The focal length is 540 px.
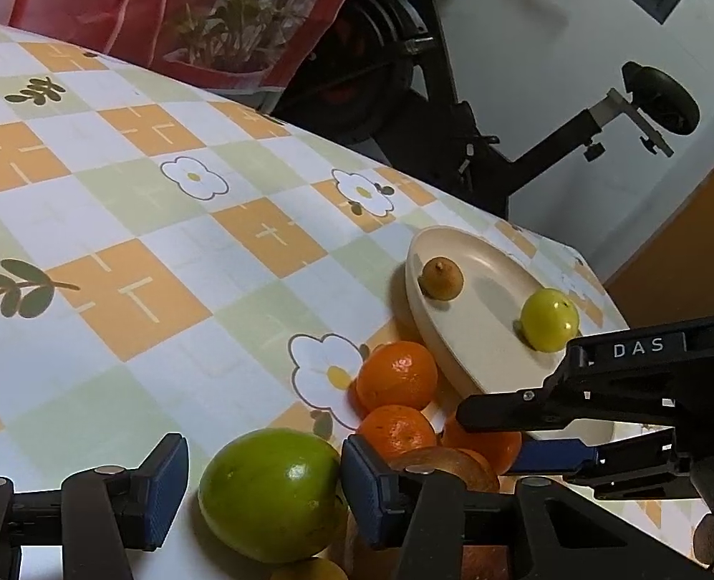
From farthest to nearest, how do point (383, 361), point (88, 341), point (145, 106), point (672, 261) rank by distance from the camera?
point (672, 261)
point (145, 106)
point (383, 361)
point (88, 341)

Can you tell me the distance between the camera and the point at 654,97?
97.1 centimetres

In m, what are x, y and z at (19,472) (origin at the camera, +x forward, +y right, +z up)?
(0.140, -0.106, -0.059)

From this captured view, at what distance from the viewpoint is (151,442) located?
0.179m

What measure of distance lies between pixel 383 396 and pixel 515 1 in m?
1.485

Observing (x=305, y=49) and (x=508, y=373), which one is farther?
(x=305, y=49)

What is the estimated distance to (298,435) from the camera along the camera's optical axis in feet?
0.508

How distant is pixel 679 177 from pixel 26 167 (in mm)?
1525

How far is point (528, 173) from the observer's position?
1.224 meters

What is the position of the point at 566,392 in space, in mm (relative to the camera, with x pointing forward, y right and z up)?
(210, 89, -41)

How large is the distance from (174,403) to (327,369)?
0.085 metres

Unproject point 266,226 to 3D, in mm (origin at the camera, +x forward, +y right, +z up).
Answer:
(316, -53, 38)

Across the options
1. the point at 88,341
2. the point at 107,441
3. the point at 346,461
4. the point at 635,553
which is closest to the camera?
the point at 635,553

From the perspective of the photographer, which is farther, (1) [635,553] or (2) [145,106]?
(2) [145,106]

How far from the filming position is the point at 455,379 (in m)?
0.286

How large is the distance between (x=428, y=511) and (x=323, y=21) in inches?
51.61

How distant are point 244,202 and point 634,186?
137.1 centimetres

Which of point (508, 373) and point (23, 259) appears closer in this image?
point (23, 259)

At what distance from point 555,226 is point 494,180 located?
0.357 meters

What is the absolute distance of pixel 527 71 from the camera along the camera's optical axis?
1.396 meters

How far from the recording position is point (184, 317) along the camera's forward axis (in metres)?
0.229

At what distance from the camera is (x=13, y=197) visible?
0.214 meters

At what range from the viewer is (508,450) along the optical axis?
248 mm
